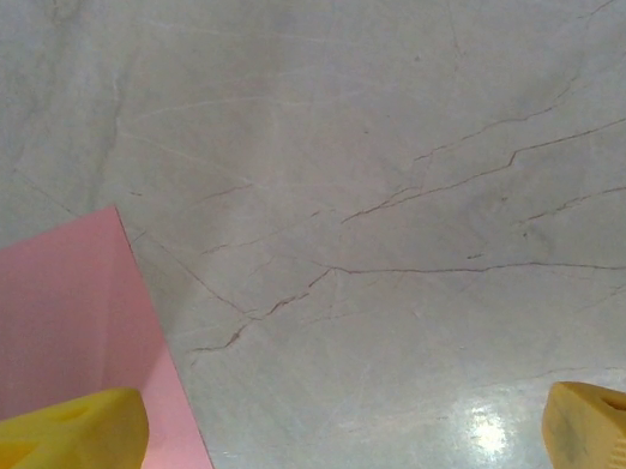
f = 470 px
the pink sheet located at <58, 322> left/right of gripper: left
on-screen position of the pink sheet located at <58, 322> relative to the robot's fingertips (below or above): above
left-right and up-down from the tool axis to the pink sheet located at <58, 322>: left: 4.7 in, down: 1.8 in
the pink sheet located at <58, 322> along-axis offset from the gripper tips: 3.6 in
